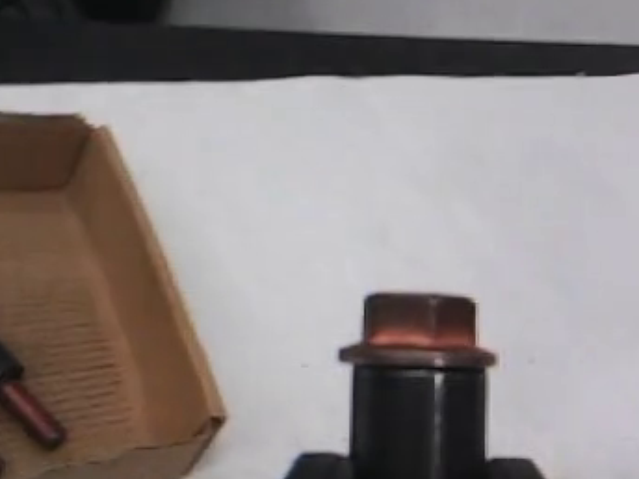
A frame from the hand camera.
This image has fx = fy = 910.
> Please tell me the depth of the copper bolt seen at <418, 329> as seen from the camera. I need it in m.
Maybe 0.114 m.
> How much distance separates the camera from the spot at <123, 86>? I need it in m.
Maybe 0.488 m.
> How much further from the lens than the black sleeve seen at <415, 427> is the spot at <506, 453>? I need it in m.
That's about 0.299 m.
